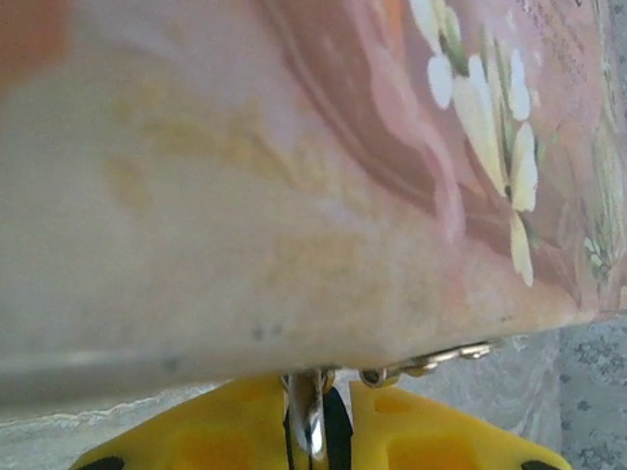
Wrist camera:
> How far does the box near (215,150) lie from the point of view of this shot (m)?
0.043 metres
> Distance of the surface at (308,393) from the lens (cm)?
6.6 centimetres
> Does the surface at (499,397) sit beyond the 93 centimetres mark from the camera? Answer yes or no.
no
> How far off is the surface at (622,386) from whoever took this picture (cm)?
57.3 centimetres
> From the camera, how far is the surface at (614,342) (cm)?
57.6 centimetres
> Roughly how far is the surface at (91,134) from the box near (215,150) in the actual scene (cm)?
1.0 centimetres
